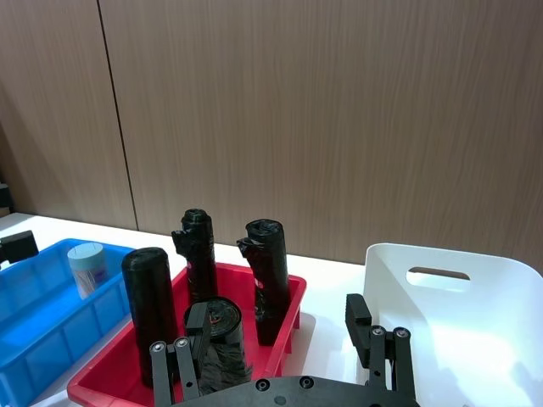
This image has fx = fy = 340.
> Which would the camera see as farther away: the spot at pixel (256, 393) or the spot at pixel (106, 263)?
spot at pixel (106, 263)
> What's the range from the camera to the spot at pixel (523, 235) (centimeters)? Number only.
52.3
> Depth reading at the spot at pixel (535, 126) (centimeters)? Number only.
46.8
